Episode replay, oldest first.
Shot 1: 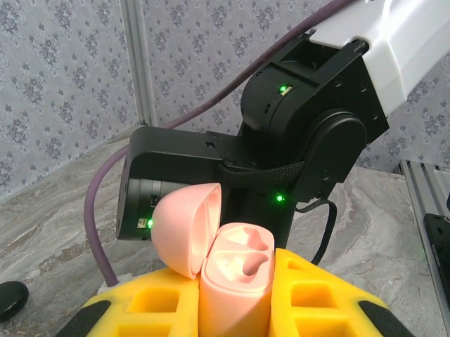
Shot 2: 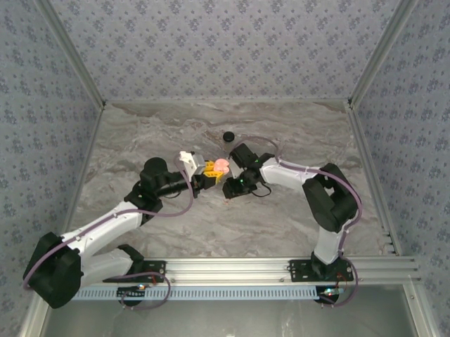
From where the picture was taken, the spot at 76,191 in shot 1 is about 0.539 m away.
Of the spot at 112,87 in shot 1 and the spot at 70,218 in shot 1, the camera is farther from the spot at 112,87 in shot 1.
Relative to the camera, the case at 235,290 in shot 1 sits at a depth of 0.067 m.
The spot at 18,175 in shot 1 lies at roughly 0.544 m from the camera.
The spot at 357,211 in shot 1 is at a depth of 0.501 m.
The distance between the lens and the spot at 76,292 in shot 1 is 0.352 m.
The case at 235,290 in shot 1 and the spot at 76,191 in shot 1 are 0.555 m apart.
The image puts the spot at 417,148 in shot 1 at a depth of 0.654 m.
